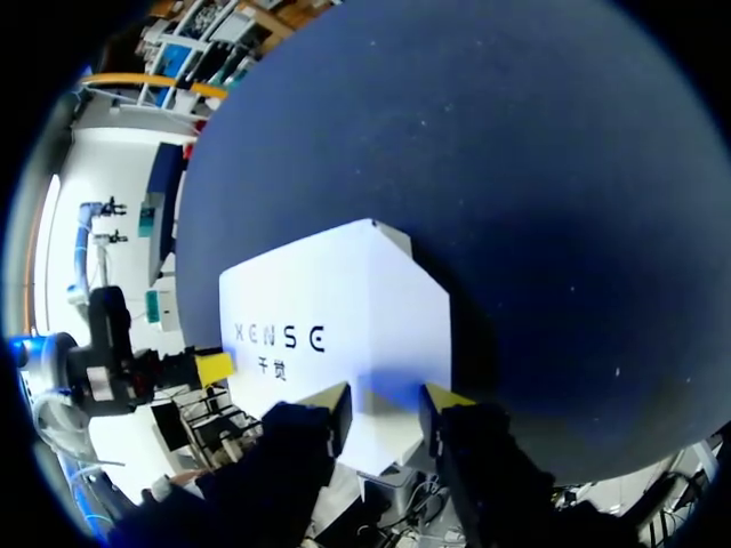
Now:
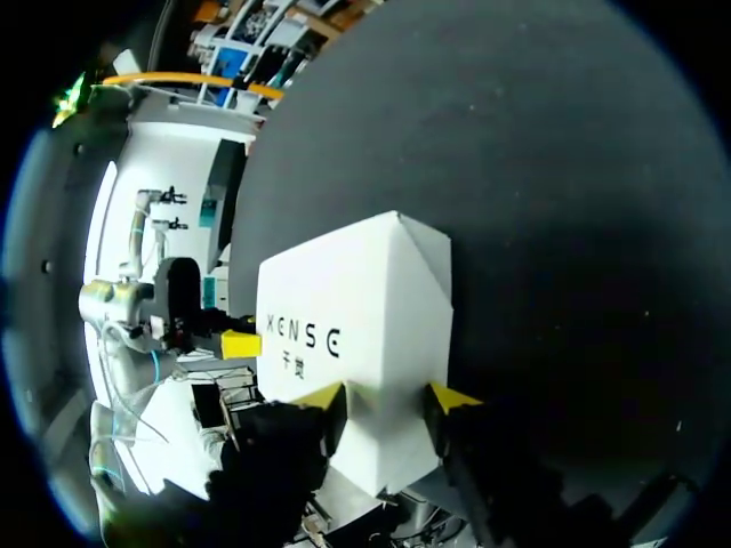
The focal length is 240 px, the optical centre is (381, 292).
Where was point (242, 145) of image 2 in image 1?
[180, 148]
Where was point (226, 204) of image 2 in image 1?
[165, 212]
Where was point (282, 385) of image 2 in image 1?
[262, 390]
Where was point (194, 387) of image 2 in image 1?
[154, 409]
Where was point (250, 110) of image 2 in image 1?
[188, 109]
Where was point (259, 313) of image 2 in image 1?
[225, 324]
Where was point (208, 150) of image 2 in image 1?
[147, 154]
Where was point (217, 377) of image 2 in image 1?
[173, 394]
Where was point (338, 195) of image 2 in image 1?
[291, 206]
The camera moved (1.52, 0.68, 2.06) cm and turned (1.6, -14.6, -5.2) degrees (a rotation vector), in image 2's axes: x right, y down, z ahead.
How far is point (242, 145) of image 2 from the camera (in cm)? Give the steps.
Same point in image 1: (180, 148)
Lens distortion: too large to triangulate
Depth by eye ~ 103.3 cm
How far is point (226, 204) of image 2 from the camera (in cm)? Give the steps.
Same point in image 1: (165, 212)
Lens distortion: too large to triangulate
Depth by eye ~ 104.7 cm
